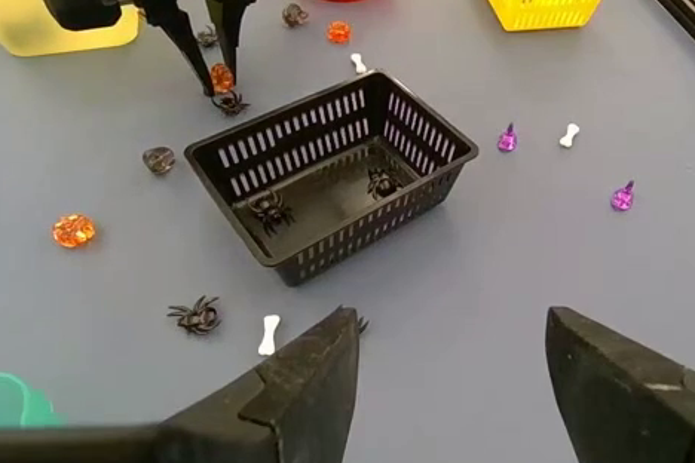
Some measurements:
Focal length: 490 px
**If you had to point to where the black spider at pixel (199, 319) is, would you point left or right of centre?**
left

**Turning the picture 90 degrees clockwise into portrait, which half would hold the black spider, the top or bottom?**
top

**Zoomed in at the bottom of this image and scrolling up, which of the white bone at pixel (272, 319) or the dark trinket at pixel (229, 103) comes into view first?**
the white bone

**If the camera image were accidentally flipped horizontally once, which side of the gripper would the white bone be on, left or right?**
right

